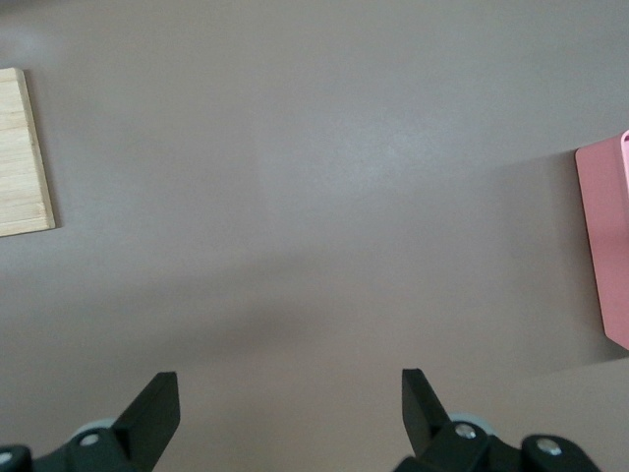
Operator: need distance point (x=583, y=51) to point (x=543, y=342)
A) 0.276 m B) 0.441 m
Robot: B
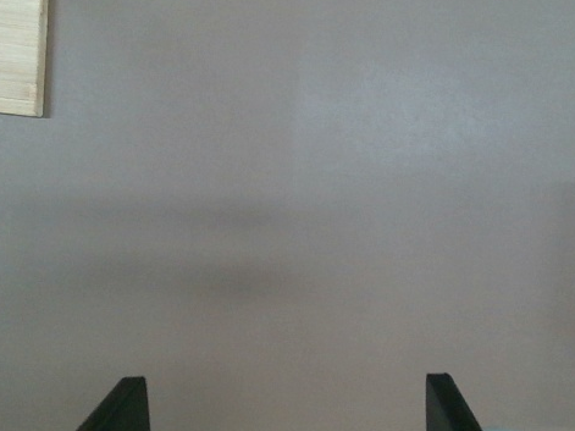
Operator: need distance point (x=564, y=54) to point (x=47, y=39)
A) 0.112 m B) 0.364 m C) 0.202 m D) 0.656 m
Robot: D
